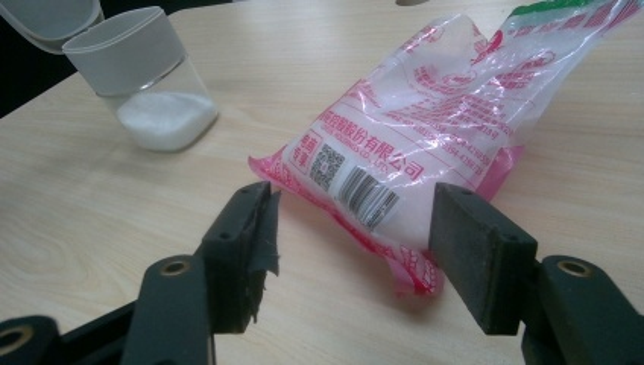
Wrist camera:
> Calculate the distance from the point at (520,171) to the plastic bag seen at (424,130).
0.086 m
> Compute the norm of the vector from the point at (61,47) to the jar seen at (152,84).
0.082 m
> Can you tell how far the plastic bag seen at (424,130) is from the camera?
0.155 m
